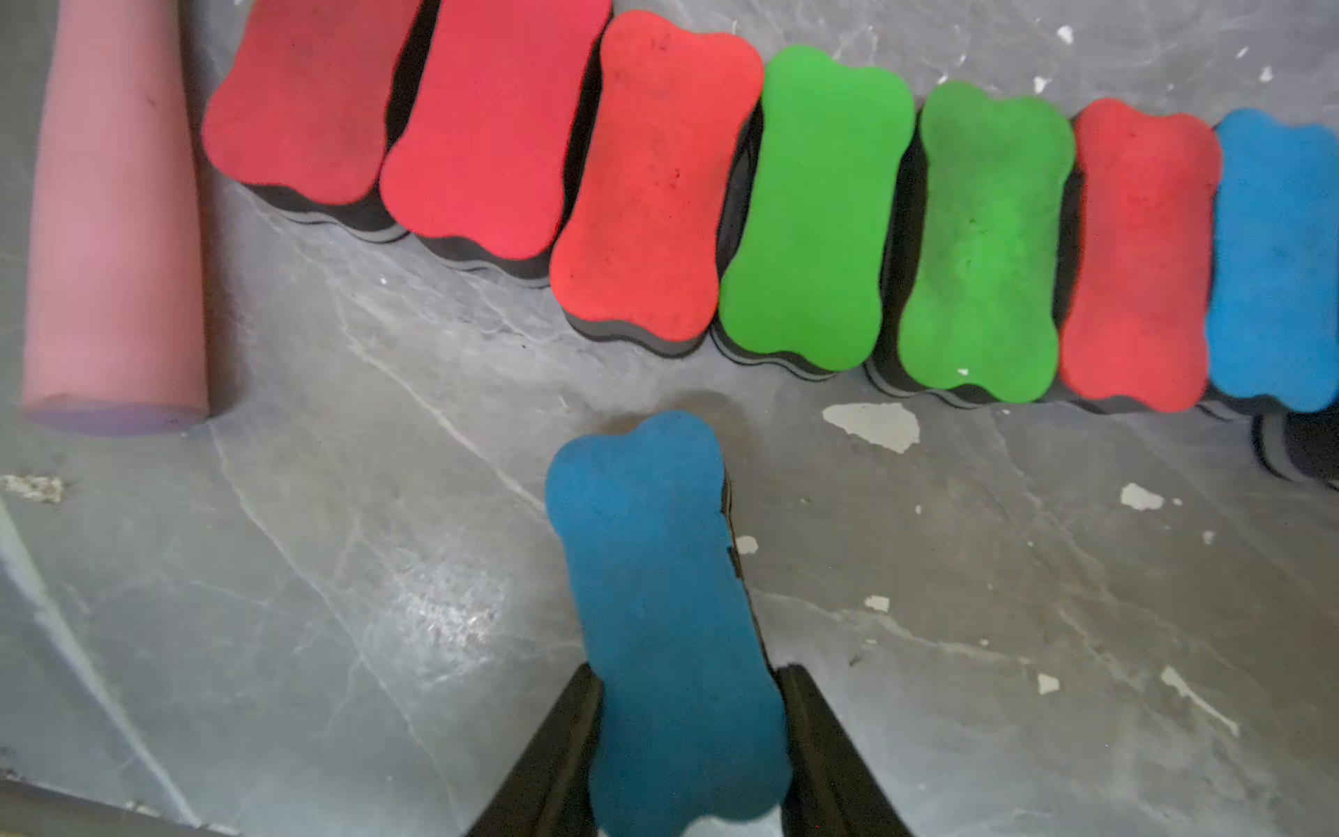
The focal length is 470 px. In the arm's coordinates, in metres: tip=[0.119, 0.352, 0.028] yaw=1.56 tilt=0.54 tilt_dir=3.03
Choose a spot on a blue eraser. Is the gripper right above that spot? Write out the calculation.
Blue eraser: pixel (653, 549)
Spot straight below the gripper: (686, 690)
Gap right in the picture: about -0.006 m
Gap up in the picture: about 0.027 m
Picture right, in the arm's axes = (cos(yaw), sin(yaw)) = (cos(1.56), sin(1.56)) = (0.011, 1.000)
Picture up, in the arm's axes = (-sin(yaw), cos(yaw)) = (-1.000, 0.011)
Move = gap right * picture right + gap up * picture up = -0.006 * (0.011, 1.000) + 0.027 * (-1.000, 0.011) = (-0.027, -0.006) m
New position = tip + move = (0.119, 0.352) + (-0.027, -0.006) = (0.092, 0.346) m
Length of the move = sqrt((-0.027)^2 + (-0.006)^2) = 0.028 m
Lined up (within 0.02 m)? 0.028 >= 0.02, so no
